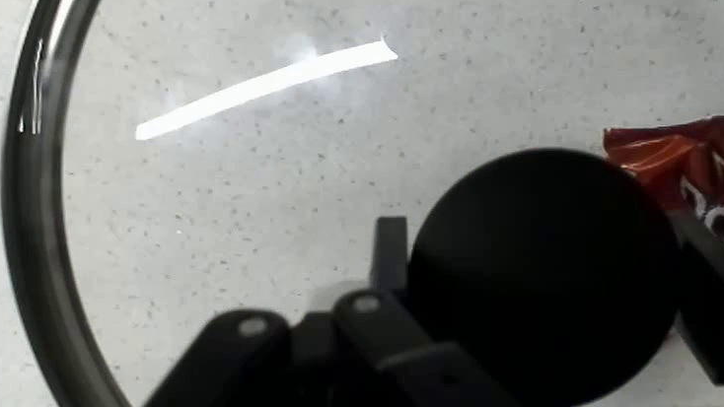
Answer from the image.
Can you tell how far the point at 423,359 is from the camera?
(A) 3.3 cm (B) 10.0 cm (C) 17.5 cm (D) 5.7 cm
B
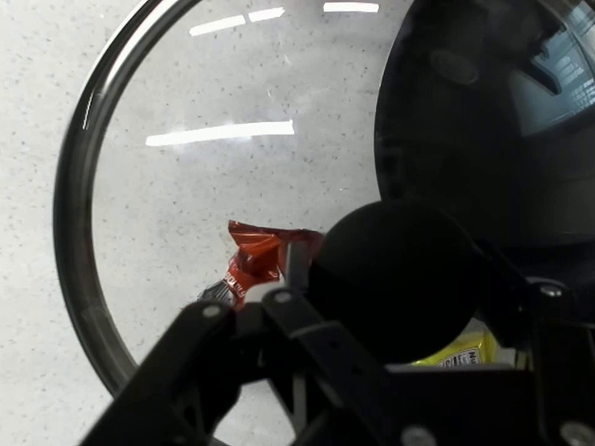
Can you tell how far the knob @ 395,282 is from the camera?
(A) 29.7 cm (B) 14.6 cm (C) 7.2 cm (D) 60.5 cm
B
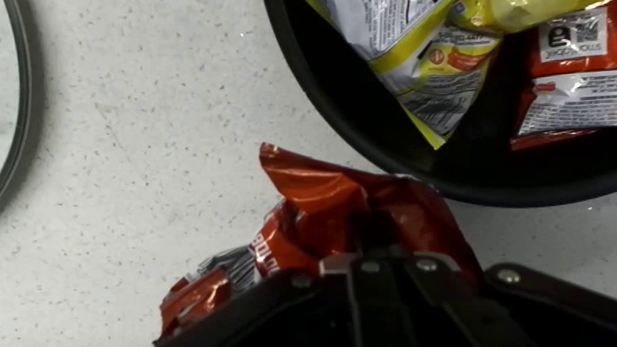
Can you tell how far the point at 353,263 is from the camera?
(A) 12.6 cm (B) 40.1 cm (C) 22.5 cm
A
